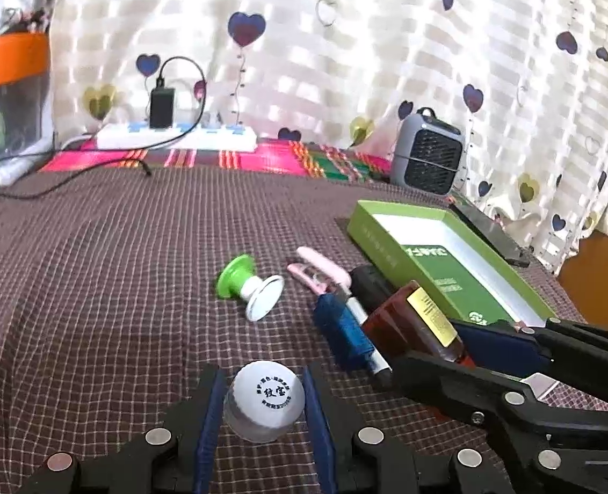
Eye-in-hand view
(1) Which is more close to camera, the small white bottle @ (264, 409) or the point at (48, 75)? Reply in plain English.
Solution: the small white bottle @ (264, 409)
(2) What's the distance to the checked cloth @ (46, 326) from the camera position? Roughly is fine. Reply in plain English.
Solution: About 16 cm.
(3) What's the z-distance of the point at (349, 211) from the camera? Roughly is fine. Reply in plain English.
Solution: About 40 cm.
